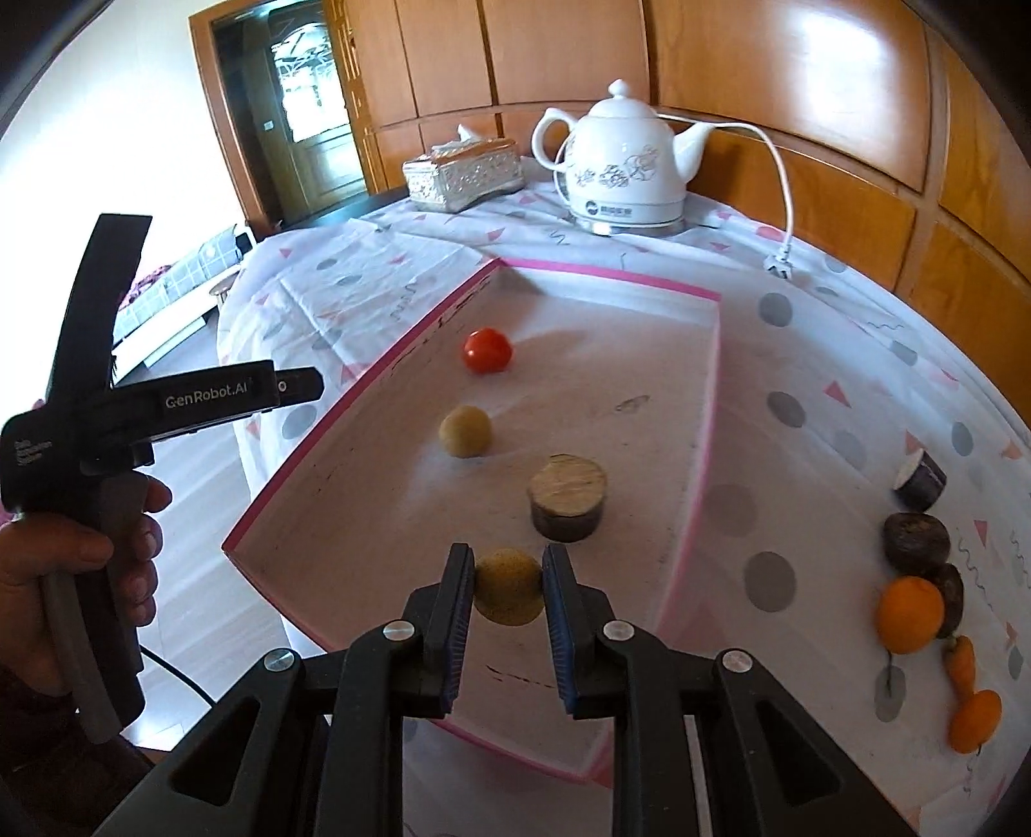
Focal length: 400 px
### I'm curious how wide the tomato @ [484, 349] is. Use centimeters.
3.0 cm.

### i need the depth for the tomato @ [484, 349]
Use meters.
0.235 m.

